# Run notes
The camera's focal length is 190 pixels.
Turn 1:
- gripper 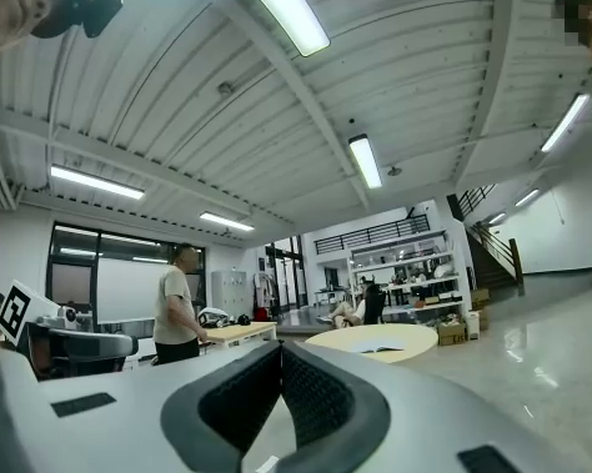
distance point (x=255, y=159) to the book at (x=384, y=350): 238cm
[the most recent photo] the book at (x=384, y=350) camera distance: 95cm
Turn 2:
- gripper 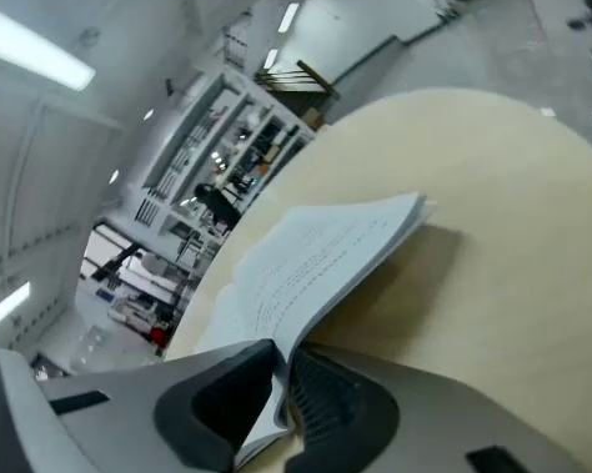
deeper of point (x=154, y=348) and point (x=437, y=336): point (x=154, y=348)
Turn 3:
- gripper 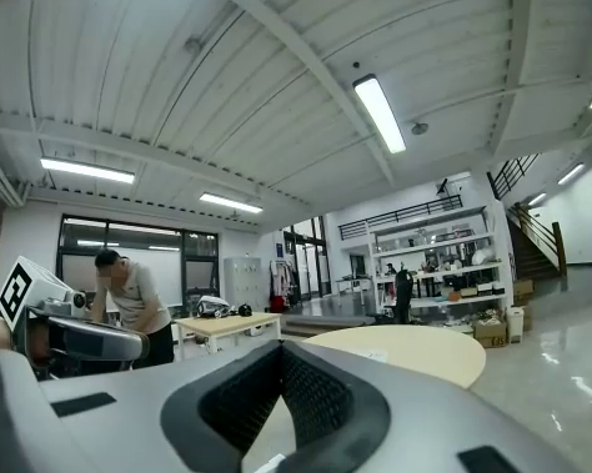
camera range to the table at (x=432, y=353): 65cm
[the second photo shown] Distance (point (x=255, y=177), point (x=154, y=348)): 396cm
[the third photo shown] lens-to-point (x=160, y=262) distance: 345cm
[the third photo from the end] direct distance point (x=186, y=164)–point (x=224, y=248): 324cm
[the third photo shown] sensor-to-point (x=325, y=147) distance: 244cm
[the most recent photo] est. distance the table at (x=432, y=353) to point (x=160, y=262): 450cm
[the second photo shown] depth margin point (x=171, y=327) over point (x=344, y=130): 326cm
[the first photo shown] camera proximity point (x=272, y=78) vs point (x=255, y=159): point (x=272, y=78)
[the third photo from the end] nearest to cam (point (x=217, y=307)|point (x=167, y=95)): point (x=167, y=95)
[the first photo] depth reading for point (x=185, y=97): 131cm
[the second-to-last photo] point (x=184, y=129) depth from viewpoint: 202cm
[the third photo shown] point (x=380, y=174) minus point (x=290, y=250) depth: -251cm
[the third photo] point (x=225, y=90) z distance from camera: 142cm
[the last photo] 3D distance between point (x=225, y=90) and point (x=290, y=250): 468cm
